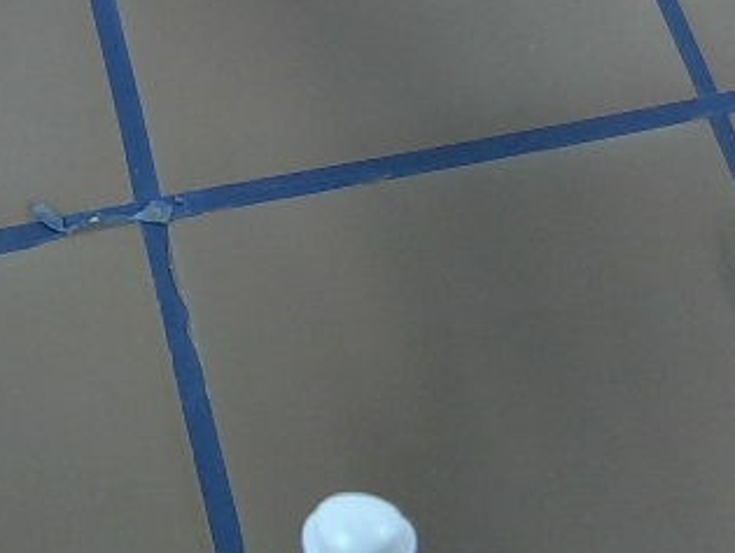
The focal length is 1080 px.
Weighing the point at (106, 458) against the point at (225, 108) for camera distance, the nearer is the point at (106, 458).
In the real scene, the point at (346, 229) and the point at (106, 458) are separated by 12 cm, point to point.
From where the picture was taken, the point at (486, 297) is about 41 cm away.
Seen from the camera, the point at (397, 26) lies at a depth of 45 cm.
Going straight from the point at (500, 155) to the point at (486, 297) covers 6 cm.
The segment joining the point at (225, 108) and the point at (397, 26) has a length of 8 cm.
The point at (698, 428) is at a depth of 42 cm.
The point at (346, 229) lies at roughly 41 cm from the camera.
